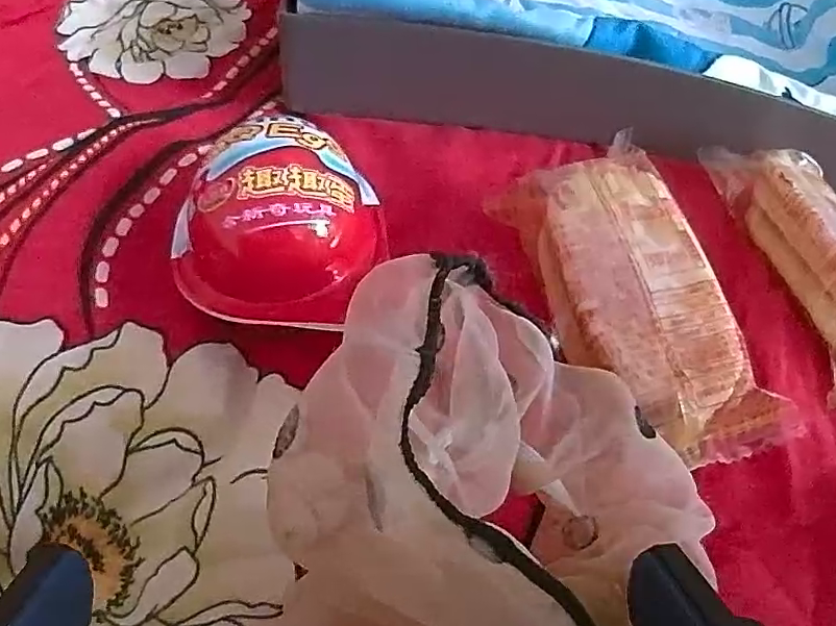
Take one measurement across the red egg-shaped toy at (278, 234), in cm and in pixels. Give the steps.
True span ≈ 5.0 cm
Endpoints: (225, 319), (336, 142)
Span in the image = sqrt((336 - 225)^2 + (319 - 142)^2) = 209 px
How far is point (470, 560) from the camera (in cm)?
9.8
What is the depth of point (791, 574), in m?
0.117
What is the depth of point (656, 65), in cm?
18.5
